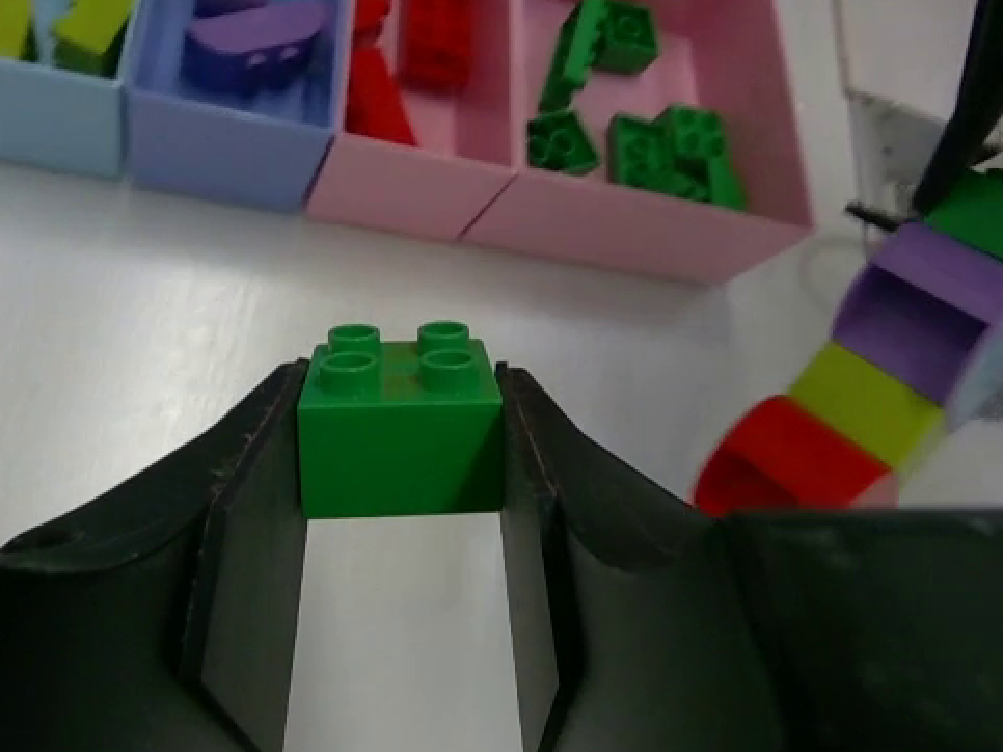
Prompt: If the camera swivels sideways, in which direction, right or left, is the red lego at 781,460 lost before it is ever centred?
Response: left

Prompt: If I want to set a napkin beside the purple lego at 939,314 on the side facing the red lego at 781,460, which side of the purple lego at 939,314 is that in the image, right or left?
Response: left

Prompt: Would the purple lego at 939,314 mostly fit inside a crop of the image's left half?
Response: no

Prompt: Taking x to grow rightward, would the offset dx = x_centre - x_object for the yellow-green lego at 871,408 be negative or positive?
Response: negative

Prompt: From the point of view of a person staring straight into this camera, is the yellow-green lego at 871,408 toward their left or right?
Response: left

